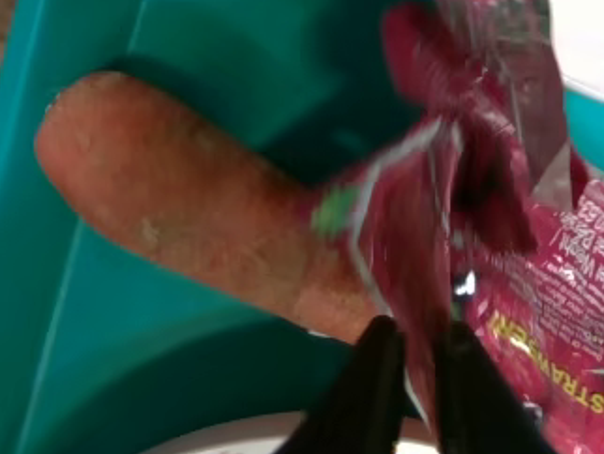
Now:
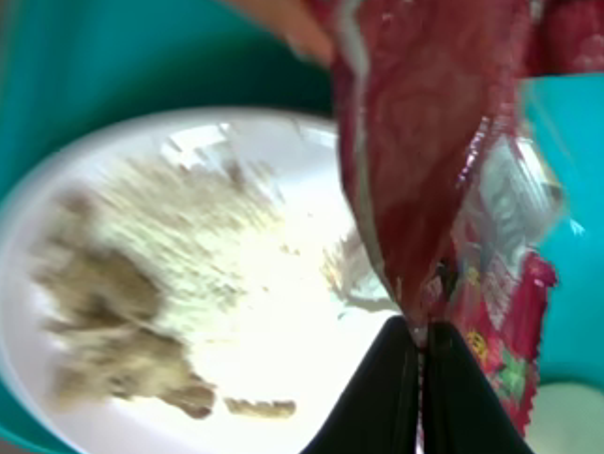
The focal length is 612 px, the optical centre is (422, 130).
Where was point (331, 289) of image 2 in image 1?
out of view
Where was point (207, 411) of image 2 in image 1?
out of view
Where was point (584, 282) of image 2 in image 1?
out of view
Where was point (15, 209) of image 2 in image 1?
out of view
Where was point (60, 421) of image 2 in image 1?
out of view
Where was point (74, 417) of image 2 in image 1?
out of view
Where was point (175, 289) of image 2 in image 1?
out of view
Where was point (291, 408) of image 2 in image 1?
out of view
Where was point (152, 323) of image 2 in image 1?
out of view
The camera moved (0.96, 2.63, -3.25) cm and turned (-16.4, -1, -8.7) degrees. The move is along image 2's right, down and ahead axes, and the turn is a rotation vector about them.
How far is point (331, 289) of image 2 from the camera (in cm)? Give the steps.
Same point in image 1: out of view, so can't triangulate
Estimated depth ≈ 21.5 cm
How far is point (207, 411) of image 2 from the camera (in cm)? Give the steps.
Same point in image 1: out of view, so can't triangulate
Estimated depth ≈ 23.0 cm
